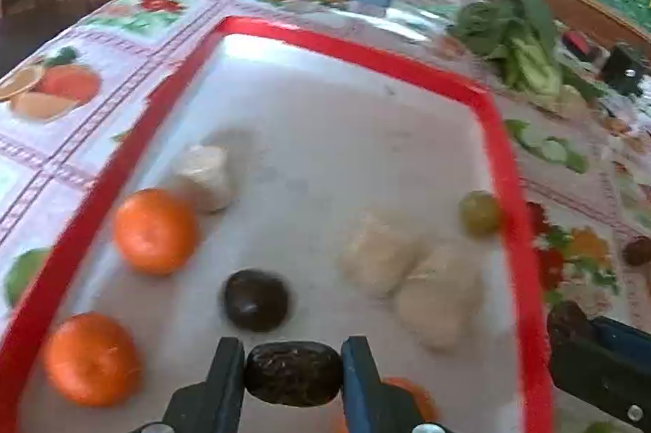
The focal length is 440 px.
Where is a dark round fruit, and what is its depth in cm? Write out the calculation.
Location: (256, 299)
Endpoints: (220, 292), (290, 310)
Apparent span = sqrt((290 - 220)^2 + (310 - 292)^2) = 72 px
True span: about 2.8 cm
Distance from the camera = focal length * true span / apparent span = 440 * 2.8 / 72 = 17.1 cm
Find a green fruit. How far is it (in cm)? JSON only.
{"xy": [478, 213], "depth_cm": 22.5}
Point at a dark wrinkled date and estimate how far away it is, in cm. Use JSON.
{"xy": [294, 374], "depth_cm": 11.4}
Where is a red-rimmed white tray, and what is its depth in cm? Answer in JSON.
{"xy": [502, 143], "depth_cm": 25.3}
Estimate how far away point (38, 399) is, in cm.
13.8
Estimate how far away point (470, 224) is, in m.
0.228
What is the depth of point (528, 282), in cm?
19.1
